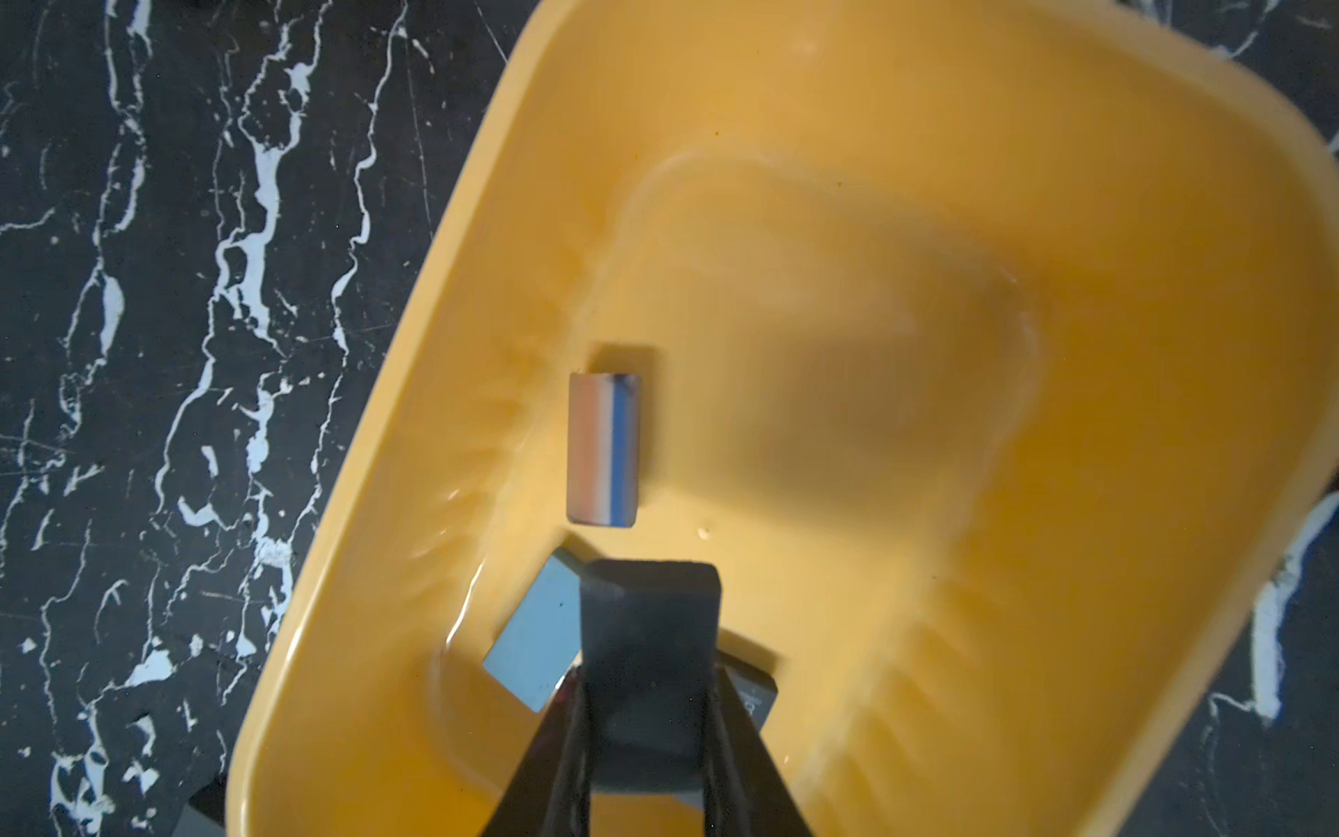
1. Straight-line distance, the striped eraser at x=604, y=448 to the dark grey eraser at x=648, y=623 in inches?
3 in
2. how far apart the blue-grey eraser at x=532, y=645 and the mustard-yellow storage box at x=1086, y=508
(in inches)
6 in
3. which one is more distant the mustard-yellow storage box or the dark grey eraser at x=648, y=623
The mustard-yellow storage box
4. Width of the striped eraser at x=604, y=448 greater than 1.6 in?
No
